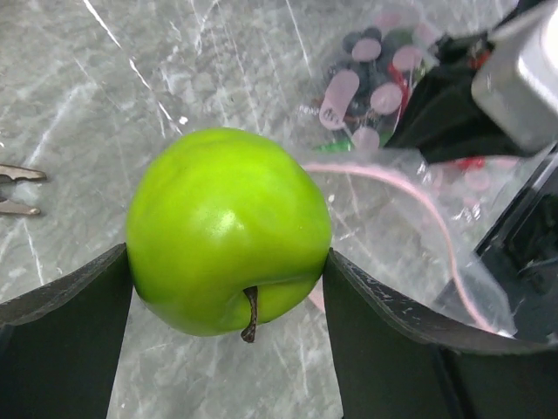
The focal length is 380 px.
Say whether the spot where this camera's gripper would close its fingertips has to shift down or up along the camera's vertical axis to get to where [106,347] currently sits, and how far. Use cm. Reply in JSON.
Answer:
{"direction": "down", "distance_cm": 2.3}

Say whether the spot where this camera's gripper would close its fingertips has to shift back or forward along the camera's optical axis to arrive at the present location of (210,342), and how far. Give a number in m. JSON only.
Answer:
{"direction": "forward", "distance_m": 0.106}

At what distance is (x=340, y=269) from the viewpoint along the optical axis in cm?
12.2

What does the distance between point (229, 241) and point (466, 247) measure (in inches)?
13.97

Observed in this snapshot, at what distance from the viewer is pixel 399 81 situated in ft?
1.03

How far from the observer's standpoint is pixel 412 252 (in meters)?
0.36

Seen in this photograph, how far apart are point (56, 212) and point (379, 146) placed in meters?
0.27

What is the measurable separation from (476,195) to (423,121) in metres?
0.21

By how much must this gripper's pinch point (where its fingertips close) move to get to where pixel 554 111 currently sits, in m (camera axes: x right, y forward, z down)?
(0.126, 0.006, -0.056)

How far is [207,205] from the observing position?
114 millimetres

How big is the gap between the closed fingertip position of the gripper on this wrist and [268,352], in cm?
15.0

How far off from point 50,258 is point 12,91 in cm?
11.9

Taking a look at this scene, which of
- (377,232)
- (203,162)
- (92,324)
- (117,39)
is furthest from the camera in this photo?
(377,232)

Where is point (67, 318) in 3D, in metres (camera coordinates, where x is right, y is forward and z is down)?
(-0.050, 0.084, 0.026)

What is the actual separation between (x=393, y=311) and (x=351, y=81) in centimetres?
27.9

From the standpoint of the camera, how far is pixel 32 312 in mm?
77

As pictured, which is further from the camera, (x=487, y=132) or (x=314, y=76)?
(x=314, y=76)

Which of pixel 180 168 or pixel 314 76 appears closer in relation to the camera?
pixel 180 168

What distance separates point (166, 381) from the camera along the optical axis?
23.4cm

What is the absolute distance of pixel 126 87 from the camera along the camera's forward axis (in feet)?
0.91

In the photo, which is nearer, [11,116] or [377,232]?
[11,116]

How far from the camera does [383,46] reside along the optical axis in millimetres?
337

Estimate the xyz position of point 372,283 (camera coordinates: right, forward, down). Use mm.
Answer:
(26, 108, 21)

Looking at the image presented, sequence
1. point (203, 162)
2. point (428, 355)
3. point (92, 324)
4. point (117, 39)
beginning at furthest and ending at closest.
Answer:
point (117, 39)
point (203, 162)
point (92, 324)
point (428, 355)

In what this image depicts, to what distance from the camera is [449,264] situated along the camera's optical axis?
38.2 cm

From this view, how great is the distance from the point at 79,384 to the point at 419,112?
26.8 centimetres

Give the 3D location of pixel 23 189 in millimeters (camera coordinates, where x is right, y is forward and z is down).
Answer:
(-163, 226, -13)
